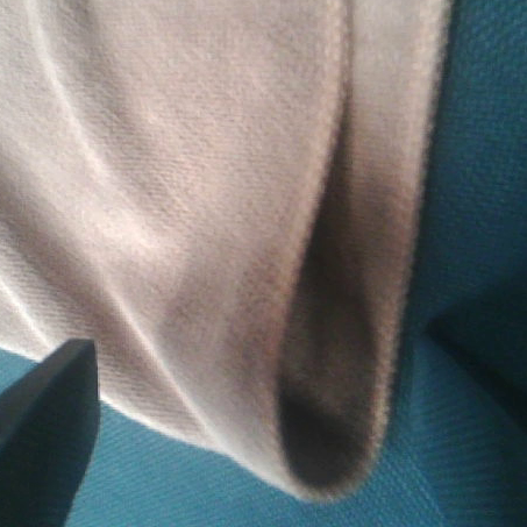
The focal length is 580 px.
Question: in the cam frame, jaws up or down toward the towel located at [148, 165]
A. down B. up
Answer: B

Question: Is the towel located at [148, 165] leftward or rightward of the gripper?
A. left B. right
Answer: A

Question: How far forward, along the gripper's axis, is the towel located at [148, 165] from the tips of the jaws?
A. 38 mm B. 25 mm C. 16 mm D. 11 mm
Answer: A

